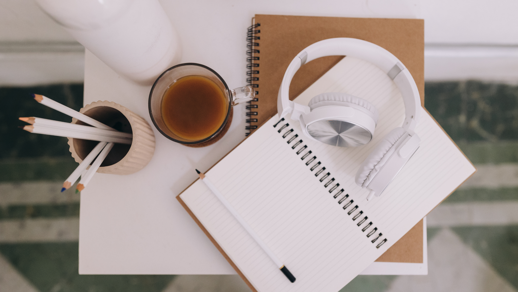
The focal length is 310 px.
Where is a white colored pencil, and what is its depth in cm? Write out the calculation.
Location: (74, 127)
Edges: (18, 118), (132, 136)
Apparent size = √((132 − 18)² + (136 − 118)²) = 115 px
Real size ≈ 10.9 cm
Depth = focal length × real size ÷ apparent size = 310 × 10.9 ÷ 115 = 29.4 cm
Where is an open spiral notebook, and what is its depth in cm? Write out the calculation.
Location: (322, 192)
Edges: (212, 240), (446, 136)
Apparent size = √((446 − 212)² + (240 − 136)²) = 256 px
Real size ≈ 33.4 cm
Depth = focal length × real size ÷ apparent size = 310 × 33.4 ÷ 256 = 40.4 cm
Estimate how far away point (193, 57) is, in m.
0.444
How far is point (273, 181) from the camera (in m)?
0.414
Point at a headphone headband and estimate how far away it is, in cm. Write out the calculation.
Location: (362, 54)
Edges: (292, 61), (415, 82)
Apparent size = √((415 − 292)² + (82 − 61)²) = 125 px
Real size ≈ 15.5 cm
Depth = focal length × real size ÷ apparent size = 310 × 15.5 ÷ 125 = 38.4 cm
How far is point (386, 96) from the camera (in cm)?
41.8
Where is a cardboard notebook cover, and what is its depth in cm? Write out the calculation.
Location: (310, 31)
Edges: (287, 16), (422, 262)
Apparent size = √((422 − 287)² + (262 − 16)²) = 281 px
Real size ≈ 38.7 cm
Depth = focal length × real size ÷ apparent size = 310 × 38.7 ÷ 281 = 42.7 cm
